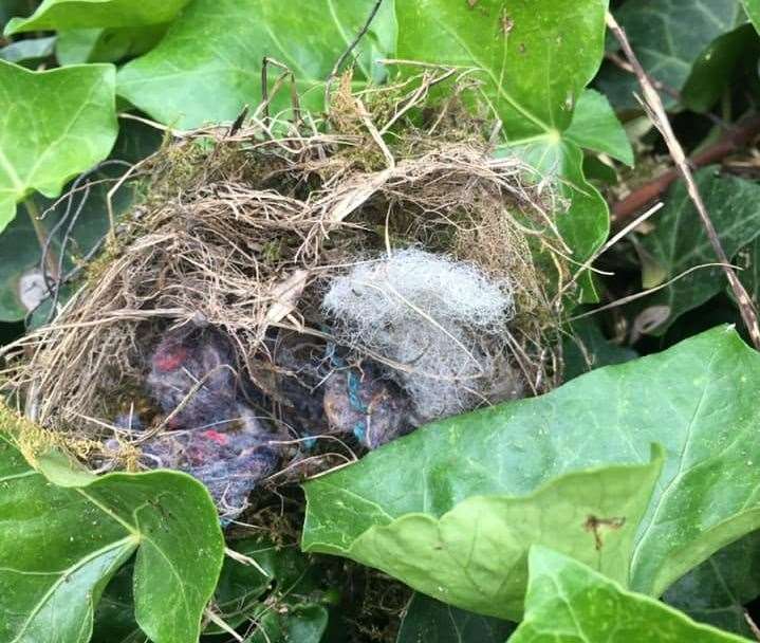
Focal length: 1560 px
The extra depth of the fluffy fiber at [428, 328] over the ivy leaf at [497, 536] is 5.6 centimeters.
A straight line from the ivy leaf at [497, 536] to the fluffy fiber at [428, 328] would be 6.9 centimeters long.
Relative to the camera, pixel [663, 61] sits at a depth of 43.0 centimeters.
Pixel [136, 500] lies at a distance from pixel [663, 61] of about 19.7 centimeters.
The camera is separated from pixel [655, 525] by 32.2 centimeters.
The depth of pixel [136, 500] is 33.0 centimeters.
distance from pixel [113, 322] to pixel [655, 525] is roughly 12.8 centimeters
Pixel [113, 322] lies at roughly 35.2 centimeters from the camera.
